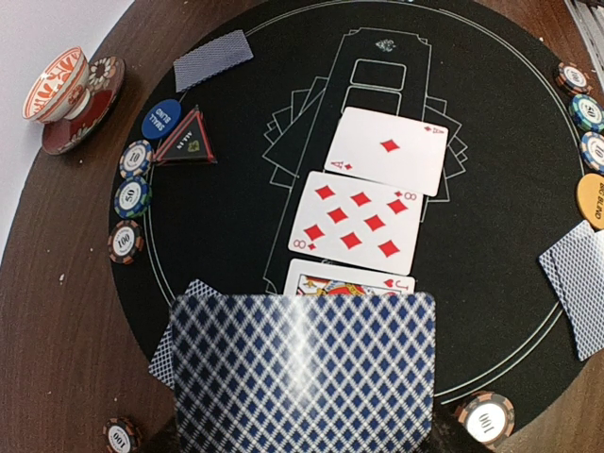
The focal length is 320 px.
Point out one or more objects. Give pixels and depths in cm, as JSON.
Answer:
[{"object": "grey-blue-backed playing card", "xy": [302, 373], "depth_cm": 6.2}]

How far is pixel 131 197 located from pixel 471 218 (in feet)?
0.911

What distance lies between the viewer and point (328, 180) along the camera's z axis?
23.0 centimetres

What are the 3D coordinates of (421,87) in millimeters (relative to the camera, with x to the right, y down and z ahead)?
(95, -127, 240)

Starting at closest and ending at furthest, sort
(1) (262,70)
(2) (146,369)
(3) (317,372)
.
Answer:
(3) (317,372), (2) (146,369), (1) (262,70)

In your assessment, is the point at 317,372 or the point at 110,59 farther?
the point at 110,59

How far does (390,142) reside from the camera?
22.9 cm

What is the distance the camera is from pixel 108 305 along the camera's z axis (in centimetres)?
24.2

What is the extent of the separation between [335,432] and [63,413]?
1.091 feet

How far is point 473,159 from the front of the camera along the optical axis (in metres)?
0.214

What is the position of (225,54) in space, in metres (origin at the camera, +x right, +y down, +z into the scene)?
(-0.091, -0.194, 0.293)

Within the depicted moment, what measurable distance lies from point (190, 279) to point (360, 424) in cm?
19.7

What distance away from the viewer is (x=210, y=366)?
61mm

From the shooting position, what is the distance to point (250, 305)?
0.063 m

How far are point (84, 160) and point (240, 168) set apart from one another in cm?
21.8

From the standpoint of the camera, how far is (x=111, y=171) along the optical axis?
0.936 feet

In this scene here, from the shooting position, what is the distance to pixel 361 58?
0.259m

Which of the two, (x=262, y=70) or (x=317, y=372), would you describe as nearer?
(x=317, y=372)
